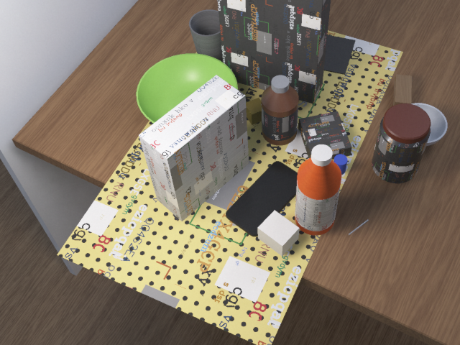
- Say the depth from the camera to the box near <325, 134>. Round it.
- about 114 centimeters
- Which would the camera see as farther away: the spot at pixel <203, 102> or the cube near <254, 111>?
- the cube near <254, 111>
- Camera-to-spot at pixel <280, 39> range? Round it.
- about 111 centimeters
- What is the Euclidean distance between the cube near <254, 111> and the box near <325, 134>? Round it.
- about 14 centimeters
